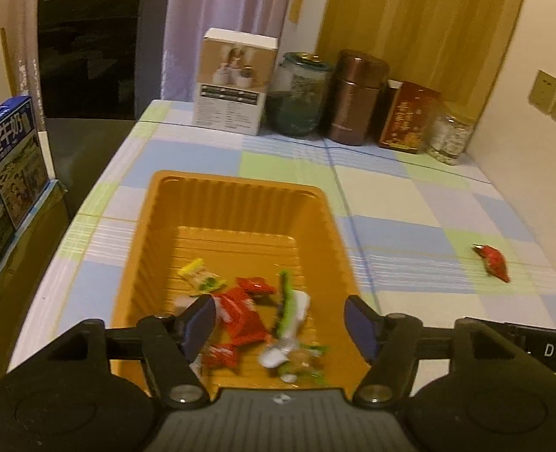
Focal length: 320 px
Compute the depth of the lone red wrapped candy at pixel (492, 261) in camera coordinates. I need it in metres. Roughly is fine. 0.43 meters
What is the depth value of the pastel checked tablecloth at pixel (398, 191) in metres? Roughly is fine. 0.58 meters
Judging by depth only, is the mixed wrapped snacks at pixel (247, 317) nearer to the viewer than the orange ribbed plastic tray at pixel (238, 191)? Yes
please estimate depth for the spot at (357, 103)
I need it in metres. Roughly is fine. 0.63 meters
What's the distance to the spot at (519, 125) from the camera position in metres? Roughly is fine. 0.61 meters
